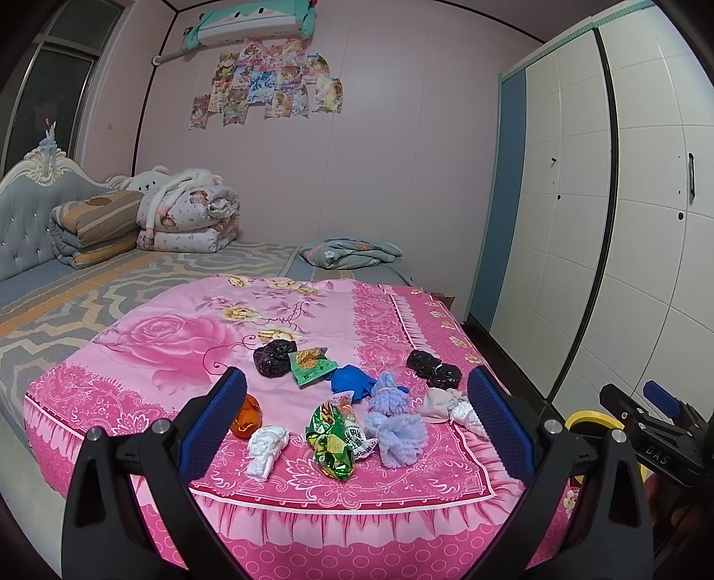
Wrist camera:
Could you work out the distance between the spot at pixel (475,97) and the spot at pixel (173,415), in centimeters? Approx. 233.9 cm.
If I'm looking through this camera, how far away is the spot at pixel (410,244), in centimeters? Approx. 191.4 cm.
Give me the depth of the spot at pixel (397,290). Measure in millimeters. Approx. 1096 mm.
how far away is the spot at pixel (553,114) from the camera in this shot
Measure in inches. Approx. 38.4 in.
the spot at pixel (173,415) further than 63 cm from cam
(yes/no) No.
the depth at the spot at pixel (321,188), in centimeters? Approx. 179.7 cm.
